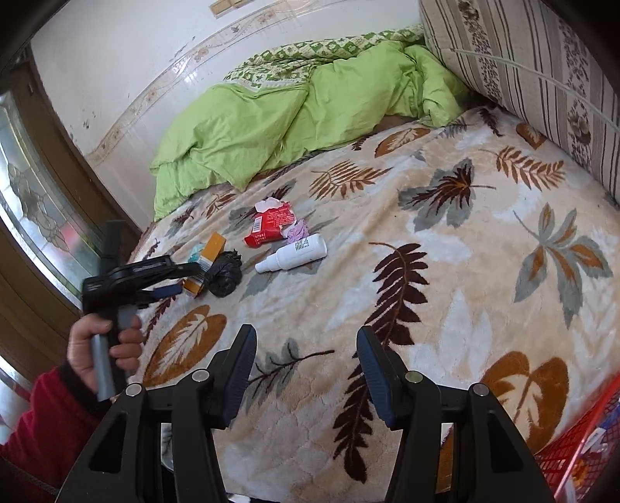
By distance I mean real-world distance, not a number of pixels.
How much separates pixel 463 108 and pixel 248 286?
2.142 feet

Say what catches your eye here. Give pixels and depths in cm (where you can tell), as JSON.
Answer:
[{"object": "carton", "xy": [207, 263], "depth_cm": 33.7}, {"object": "red mesh basket", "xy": [581, 445]}, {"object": "rumpled green quilt", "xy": [270, 116], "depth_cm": 53.6}, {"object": "striped pillow", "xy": [522, 69]}, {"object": "bottle", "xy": [292, 253], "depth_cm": 28.8}]

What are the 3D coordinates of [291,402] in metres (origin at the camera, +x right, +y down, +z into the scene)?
(-0.012, 0.116, 0.180)

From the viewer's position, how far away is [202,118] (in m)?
0.551

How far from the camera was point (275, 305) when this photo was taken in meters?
0.268

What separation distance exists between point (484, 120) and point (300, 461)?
2.306 ft

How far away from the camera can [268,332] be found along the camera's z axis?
0.243 meters

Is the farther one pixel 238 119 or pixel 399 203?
pixel 238 119

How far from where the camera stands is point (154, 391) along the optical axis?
0.222ft

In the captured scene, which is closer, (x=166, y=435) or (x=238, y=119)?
(x=166, y=435)

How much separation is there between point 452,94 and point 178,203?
0.883 metres

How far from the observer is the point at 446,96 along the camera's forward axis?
1.212ft

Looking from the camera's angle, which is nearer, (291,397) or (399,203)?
(291,397)

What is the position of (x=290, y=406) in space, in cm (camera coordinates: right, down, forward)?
(-1.3, 11.8, 17.8)

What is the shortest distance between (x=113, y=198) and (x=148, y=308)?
1.005 m

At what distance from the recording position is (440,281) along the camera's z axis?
195 mm

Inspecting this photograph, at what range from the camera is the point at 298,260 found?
289mm

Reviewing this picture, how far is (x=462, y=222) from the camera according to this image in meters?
0.228
